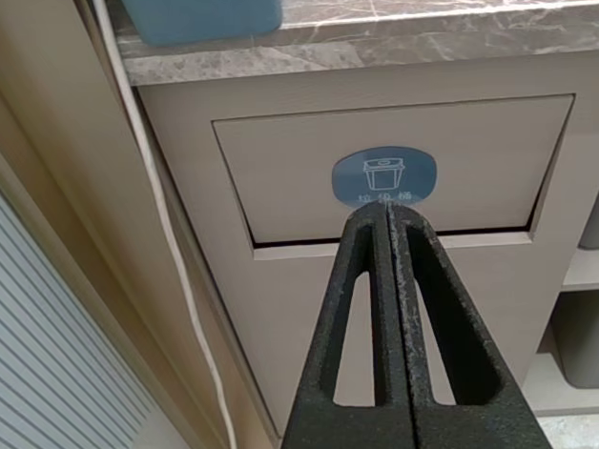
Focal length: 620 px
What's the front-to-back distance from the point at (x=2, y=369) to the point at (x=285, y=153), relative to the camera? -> 114mm.
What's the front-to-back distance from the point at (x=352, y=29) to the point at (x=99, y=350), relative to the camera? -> 185mm.
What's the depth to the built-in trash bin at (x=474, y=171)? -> 591mm.
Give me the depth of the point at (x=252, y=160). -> 572mm.
